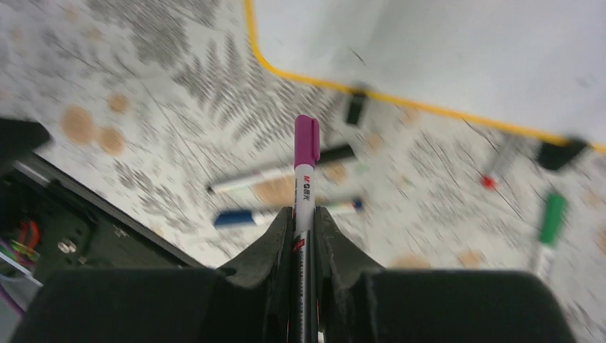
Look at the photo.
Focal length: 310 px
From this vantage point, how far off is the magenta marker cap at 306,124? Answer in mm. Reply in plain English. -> Looking through the camera, the magenta marker cap at 306,124 is about 177 millimeters away.
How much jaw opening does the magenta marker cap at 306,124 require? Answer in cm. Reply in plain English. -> Width-wise, the magenta marker cap at 306,124 comes in at 1.3 centimeters.
